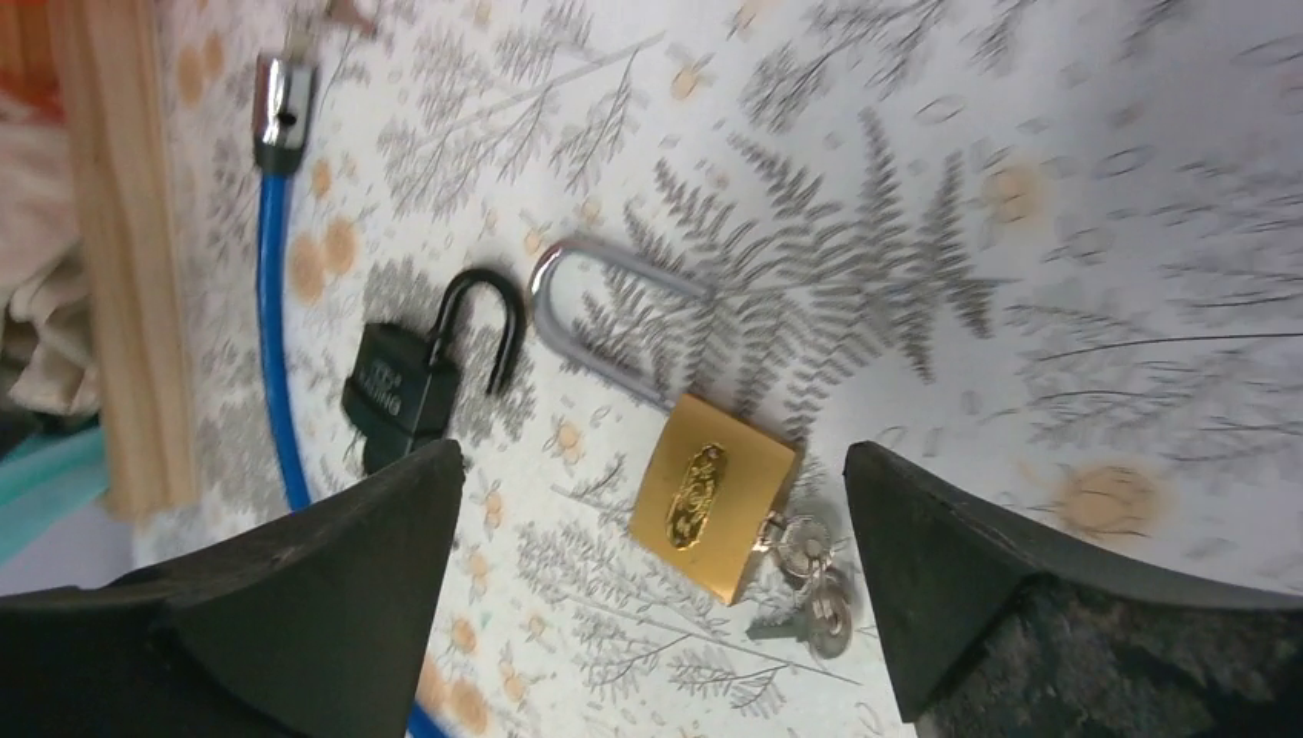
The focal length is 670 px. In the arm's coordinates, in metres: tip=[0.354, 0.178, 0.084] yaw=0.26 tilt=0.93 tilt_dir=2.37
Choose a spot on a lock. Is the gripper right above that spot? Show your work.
Lock: at (721, 468)
Spot straight below the gripper: (793, 411)
Offset right in the picture ≈ -0.018 m
Offset up in the picture ≈ -0.018 m
Picture right, in the arm's axes = (cos(yaw), sin(yaw)) = (cos(0.26), sin(0.26)) = (0.966, 0.257)
Picture up, in the arm's axes = (-sin(yaw), cos(yaw)) = (-0.257, 0.966)
Move = offset right * picture right + offset up * picture up = -0.018 * (0.966, 0.257) + (-0.018) * (-0.257, 0.966) = (-0.013, -0.022) m
Goal = tip + move = (0.354, 0.178) + (-0.013, -0.022) = (0.341, 0.156) m
Distance to move = sqrt((-0.013)^2 + (-0.022)^2) = 0.026 m
Lined up (within 0.02 m)? 0.026 >= 0.02, so no
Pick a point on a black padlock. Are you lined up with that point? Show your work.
Black padlock: at (400, 388)
Spot straight below the gripper: (793, 411)
Offset right in the picture ≈ -0.174 m
Offset up in the picture ≈ -0.001 m
Picture right, in the arm's axes = (cos(yaw), sin(yaw)) = (cos(0.26), sin(0.26)) = (0.966, 0.257)
Picture up, in the arm's axes = (-sin(yaw), cos(yaw)) = (-0.257, 0.966)
Move = offset right * picture right + offset up * picture up = -0.174 * (0.966, 0.257) + (-0.001) * (-0.257, 0.966) = (-0.168, -0.046) m
Goal = tip + move = (0.354, 0.178) + (-0.168, -0.046) = (0.186, 0.132) m
Distance to move = sqrt((-0.168)^2 + (-0.046)^2) = 0.174 m
Lined up (within 0.02 m)? 0.174 >= 0.02, so no
